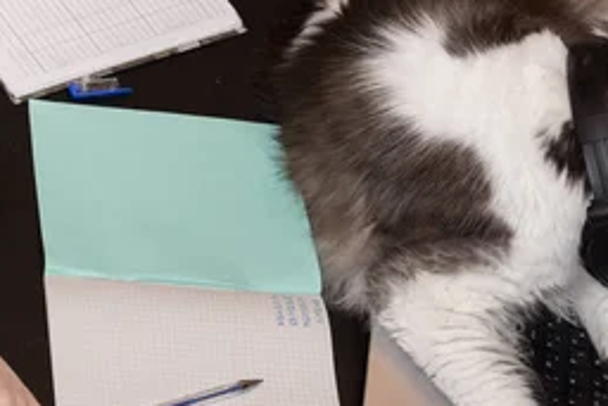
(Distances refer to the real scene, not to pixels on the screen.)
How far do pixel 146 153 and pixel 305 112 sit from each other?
0.52ft

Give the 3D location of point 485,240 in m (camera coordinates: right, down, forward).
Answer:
(0.16, 0.03, 1.30)

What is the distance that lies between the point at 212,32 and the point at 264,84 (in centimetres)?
7

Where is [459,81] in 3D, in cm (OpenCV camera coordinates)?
(14, -11, 134)

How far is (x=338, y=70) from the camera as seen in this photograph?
1.36 meters

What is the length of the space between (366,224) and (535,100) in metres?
0.19

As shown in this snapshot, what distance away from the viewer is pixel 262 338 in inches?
47.9

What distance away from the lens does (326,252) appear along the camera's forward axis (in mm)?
1292

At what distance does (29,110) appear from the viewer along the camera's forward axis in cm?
129

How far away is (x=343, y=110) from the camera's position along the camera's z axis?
4.39ft

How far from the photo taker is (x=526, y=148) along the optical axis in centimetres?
129

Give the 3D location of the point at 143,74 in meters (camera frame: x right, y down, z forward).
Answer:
(-0.16, -0.12, 1.36)

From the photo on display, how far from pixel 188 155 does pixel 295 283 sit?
0.53ft

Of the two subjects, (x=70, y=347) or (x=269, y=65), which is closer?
(x=70, y=347)

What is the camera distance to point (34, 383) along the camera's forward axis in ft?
3.72

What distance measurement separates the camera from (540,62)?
1.32 meters

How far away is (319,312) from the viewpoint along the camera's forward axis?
49.5 inches

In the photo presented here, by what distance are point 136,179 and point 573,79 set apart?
397mm

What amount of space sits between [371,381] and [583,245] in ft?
0.72
